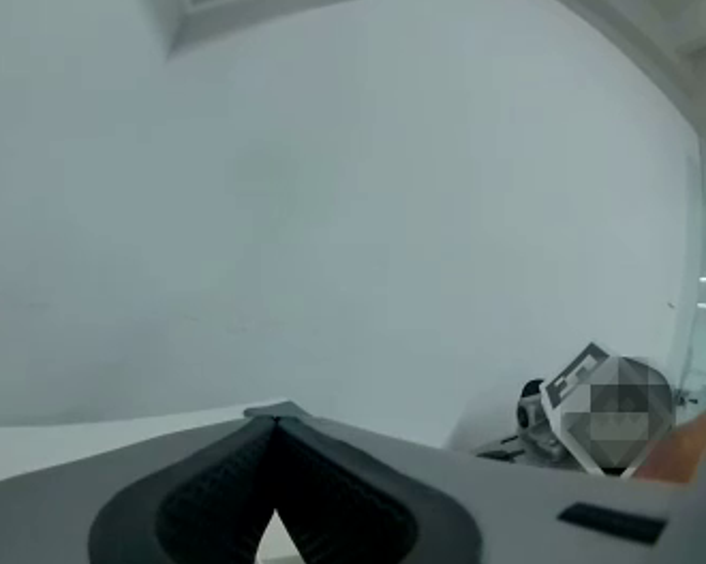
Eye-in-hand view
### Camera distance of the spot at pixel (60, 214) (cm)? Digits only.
45.5

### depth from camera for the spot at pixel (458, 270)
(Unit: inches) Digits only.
36.9

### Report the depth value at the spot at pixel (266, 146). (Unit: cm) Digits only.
77.5

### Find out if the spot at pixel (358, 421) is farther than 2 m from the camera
No.

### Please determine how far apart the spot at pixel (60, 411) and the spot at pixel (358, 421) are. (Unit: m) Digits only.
0.791

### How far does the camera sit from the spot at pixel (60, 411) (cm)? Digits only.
57.2

